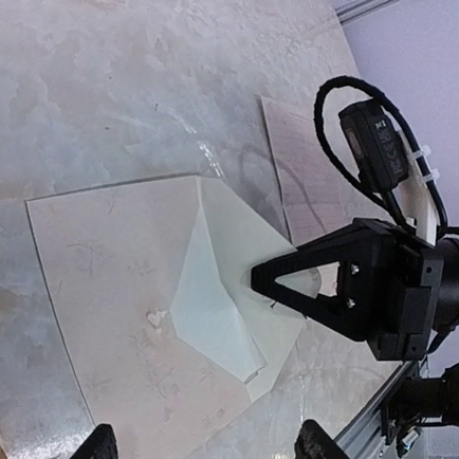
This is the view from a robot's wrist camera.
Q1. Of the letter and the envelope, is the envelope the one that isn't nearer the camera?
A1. no

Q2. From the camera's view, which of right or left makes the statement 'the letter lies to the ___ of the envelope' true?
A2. right

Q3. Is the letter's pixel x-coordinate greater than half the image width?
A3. yes

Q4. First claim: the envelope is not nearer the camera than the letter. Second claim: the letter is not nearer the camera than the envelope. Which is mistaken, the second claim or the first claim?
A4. the first claim

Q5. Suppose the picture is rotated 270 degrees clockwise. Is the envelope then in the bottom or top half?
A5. bottom

